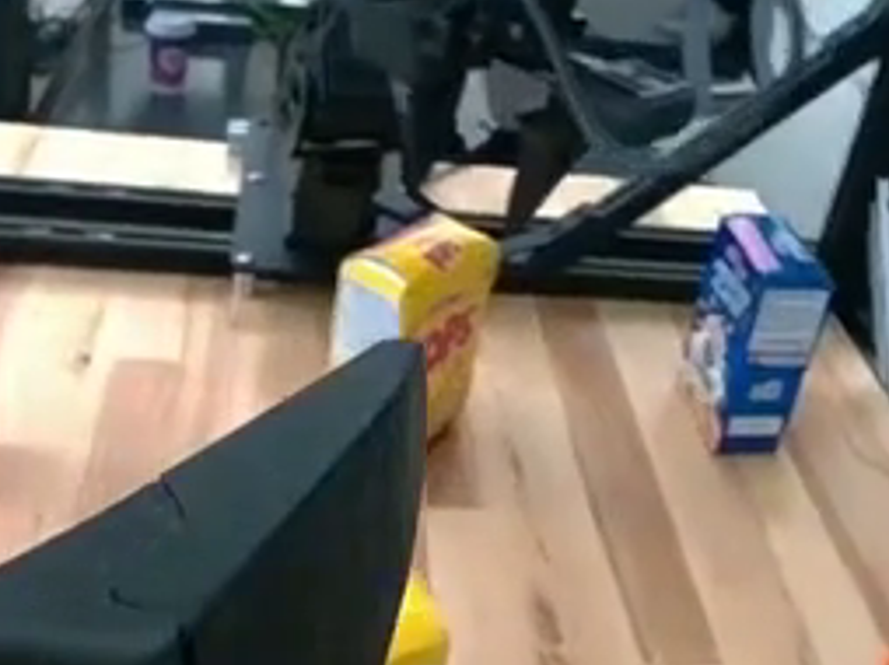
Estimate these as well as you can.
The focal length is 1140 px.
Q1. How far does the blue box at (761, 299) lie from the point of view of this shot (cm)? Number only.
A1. 61.7

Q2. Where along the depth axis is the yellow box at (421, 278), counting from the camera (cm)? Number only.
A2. 54.2

